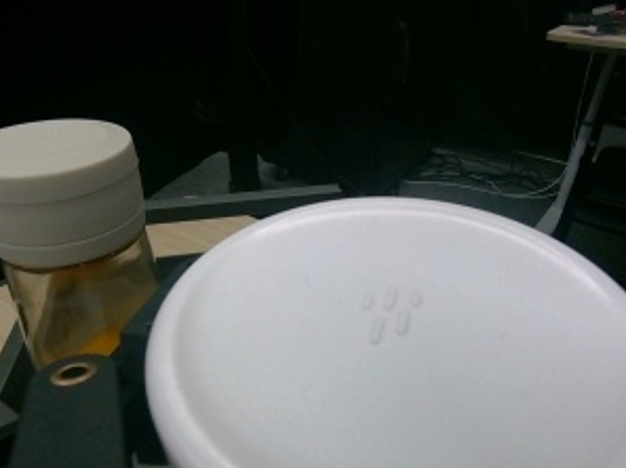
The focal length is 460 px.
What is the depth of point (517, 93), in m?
2.263
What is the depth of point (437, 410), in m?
0.061
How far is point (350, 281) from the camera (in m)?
0.081
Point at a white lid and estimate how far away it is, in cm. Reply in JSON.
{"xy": [45, 173], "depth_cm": 13.5}
